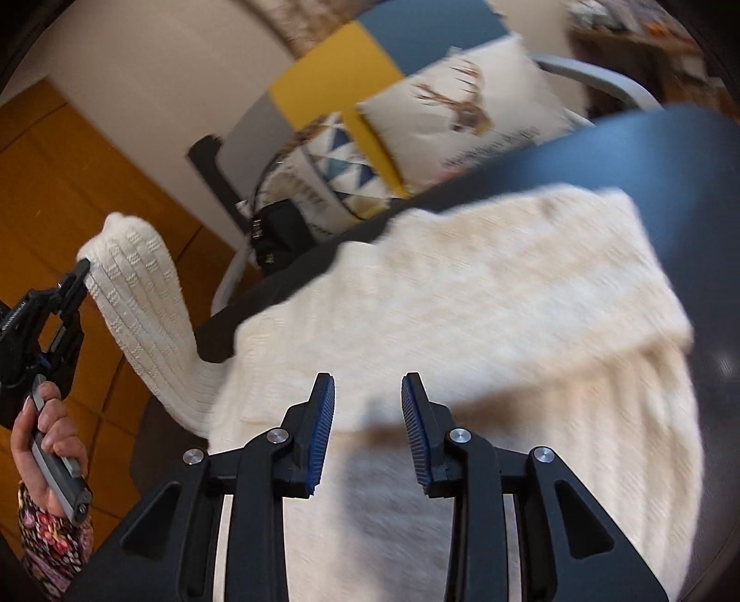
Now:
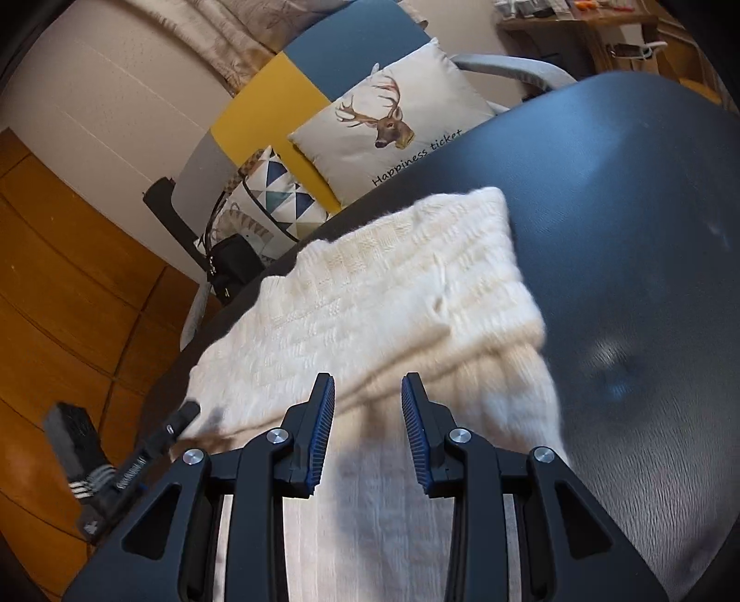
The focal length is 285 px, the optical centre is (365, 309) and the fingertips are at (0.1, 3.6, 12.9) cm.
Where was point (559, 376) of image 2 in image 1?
[696, 379]
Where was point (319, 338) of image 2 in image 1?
[423, 320]
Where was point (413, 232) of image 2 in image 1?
[547, 218]
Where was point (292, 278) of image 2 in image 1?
[388, 246]
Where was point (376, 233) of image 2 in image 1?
[502, 212]
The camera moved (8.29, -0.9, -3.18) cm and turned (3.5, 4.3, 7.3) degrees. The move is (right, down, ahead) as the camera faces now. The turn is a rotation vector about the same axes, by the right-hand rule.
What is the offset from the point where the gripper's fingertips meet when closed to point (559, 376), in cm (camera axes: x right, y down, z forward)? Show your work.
In image 1: (696, 379)
Lens distortion: too large to triangulate
Depth ≈ 12.4 cm
Right of the camera ≈ 10.5 cm
Down from the camera ≈ 3.6 cm
From the fingertips = (right, down, depth) − fingertips = (10.5, 3.6, 12.4) − (0.1, 3.6, 12.9) = (10.4, 0.0, -0.5) cm
Would closing now pinch that exact spot? no
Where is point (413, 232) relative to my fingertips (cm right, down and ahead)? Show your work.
In image 1: (547, 218)
Lens distortion: too large to triangulate
Depth ≈ 23.7 cm
Right of the camera ≈ 4.2 cm
Down from the camera ≈ -6.6 cm
From the fingertips = (right, down, depth) − fingertips = (4.2, -6.6, 23.7) − (0.1, 3.6, 12.9) = (4.1, -10.2, 10.8) cm
Would closing now pinch that exact spot? no
